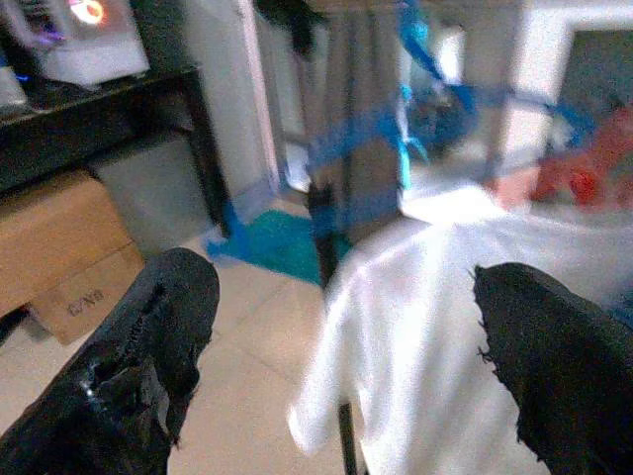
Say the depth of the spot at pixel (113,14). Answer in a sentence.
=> The distance between the lens and the spot at pixel (113,14) is 109.9 cm.
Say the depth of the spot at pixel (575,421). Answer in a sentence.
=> The distance between the lens and the spot at pixel (575,421) is 6.9 cm.
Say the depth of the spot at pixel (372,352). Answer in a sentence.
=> The distance between the lens and the spot at pixel (372,352) is 32.1 cm.
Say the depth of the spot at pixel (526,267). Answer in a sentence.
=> The distance between the lens and the spot at pixel (526,267) is 9.3 cm.
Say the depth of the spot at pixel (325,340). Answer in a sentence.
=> The distance between the lens and the spot at pixel (325,340) is 31.1 cm.
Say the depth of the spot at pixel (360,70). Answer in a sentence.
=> The distance between the lens and the spot at pixel (360,70) is 106.2 cm.
